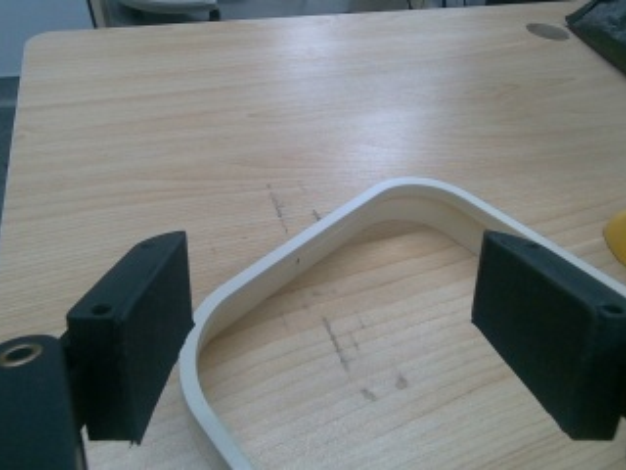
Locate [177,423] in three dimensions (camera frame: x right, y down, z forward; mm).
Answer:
(-54, 75, 165)

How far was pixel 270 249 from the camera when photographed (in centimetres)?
23.2

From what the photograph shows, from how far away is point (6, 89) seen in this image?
1300 millimetres

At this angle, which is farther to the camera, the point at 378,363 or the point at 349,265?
the point at 349,265

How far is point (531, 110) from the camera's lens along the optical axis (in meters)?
0.371

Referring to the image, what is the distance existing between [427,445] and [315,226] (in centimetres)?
10.3

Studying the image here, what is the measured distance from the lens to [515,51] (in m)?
0.456

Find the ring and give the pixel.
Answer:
(345, 222)

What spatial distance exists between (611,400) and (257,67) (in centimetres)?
36.5

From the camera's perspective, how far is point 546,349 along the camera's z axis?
7.9cm

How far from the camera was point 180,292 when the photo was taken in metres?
0.091

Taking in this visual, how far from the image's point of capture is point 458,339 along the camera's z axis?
0.677 feet

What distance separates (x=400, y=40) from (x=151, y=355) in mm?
452

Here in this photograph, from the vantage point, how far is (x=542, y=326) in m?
0.080

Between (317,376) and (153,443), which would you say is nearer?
(153,443)

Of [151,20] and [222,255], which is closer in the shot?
[222,255]

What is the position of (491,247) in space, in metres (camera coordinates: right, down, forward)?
(0.039, 0.003, 0.096)

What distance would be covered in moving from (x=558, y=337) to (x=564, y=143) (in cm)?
31.8
